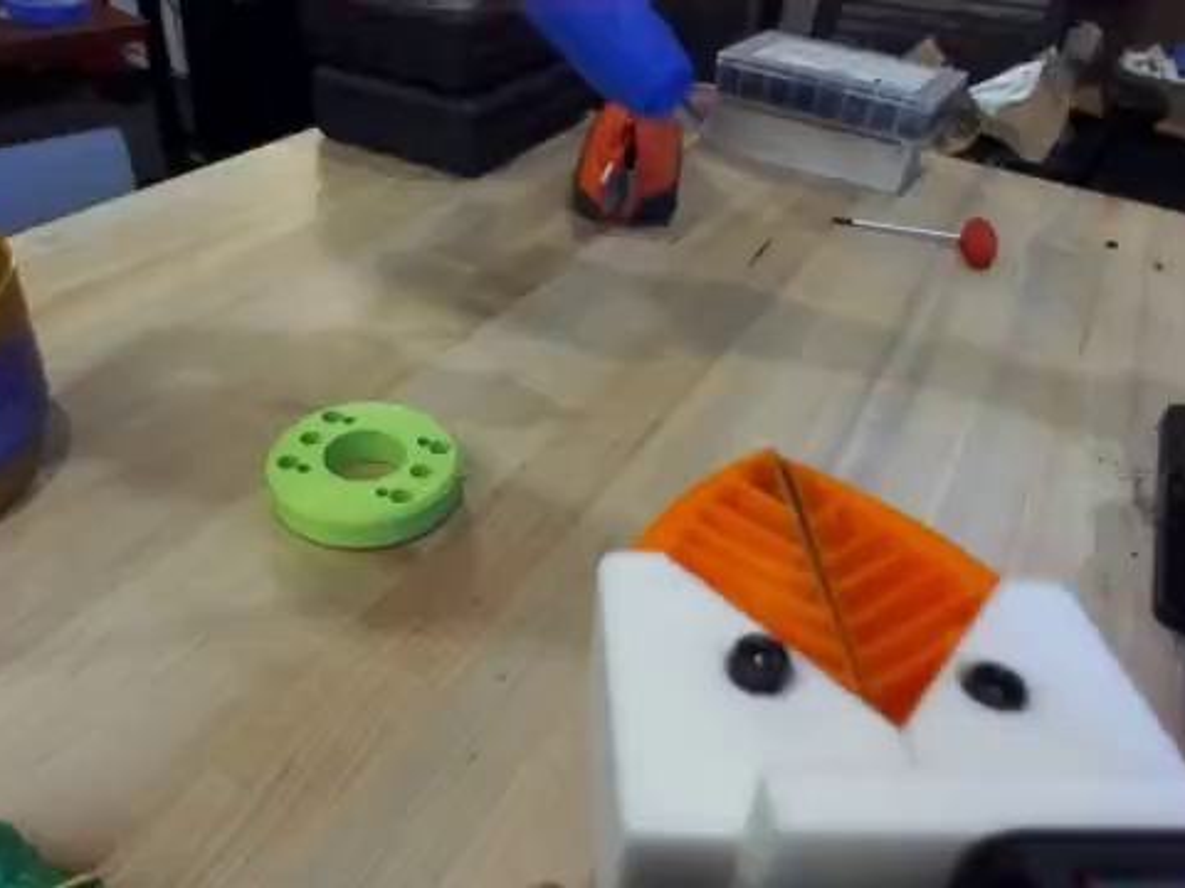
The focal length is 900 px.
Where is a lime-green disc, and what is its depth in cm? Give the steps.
Pixel: (364, 460)
Edges: (267, 474), (457, 474)
Apparent size = 457 - 267 = 190 px
Real size: about 8.5 cm
Depth = focal length * real size / apparent size = 900 * 8.5 / 190 = 40.3 cm
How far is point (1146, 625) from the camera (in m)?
0.400
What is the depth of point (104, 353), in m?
0.502
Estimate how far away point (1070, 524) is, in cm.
45.0
